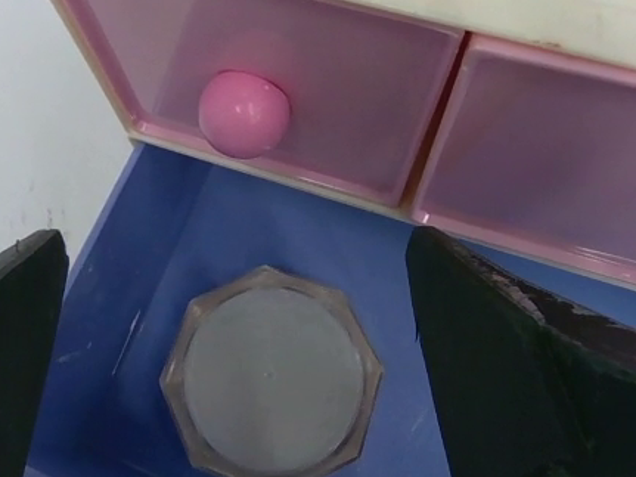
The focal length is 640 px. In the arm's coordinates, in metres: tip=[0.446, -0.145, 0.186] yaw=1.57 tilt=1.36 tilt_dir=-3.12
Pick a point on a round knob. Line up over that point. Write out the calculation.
Round knob: at (245, 107)
Spot straight below the gripper: (260, 306)
Error right in the image ~ 0.006 m, after correcting for the viewing angle (in raw pixels, the point is left of the landing spot)
Error up in the image ~ 0.017 m
Image right, in the arm's axes = (cos(yaw), sin(yaw)) = (cos(1.57), sin(1.57)) = (0.001, 1.000)
Image up, in the arm's axes = (-sin(yaw), cos(yaw)) = (-1.000, 0.001)
Move = error right * image right + error up * image up = 0.006 * (0.001, 1.000) + 0.017 * (-1.000, 0.001) = (-0.017, 0.006) m
New position = tip + move = (0.446, -0.145) + (-0.017, 0.006) = (0.429, -0.139) m
Length of the move = sqrt((-0.017)**2 + 0.006**2) = 0.018 m
Lined up already (within 0.02 m)? 0.018 < 0.02, so yes
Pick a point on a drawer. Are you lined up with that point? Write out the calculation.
Drawer: at (350, 67)
Spot straight below the gripper: (260, 306)
Error right in the image ~ 0.026 m
Error up in the image ~ 0.015 m
Image right, in the arm's axes = (cos(yaw), sin(yaw)) = (cos(1.57), sin(1.57)) = (0.001, 1.000)
Image up, in the arm's axes = (-sin(yaw), cos(yaw)) = (-1.000, 0.001)
Move = error right * image right + error up * image up = 0.026 * (0.001, 1.000) + 0.015 * (-1.000, 0.001) = (-0.015, 0.026) m
New position = tip + move = (0.446, -0.145) + (-0.015, 0.026) = (0.431, -0.119) m
Length of the move = sqrt((-0.015)**2 + 0.026**2) = 0.030 m
Lined up (within 0.02 m)? 0.030 >= 0.02, so no
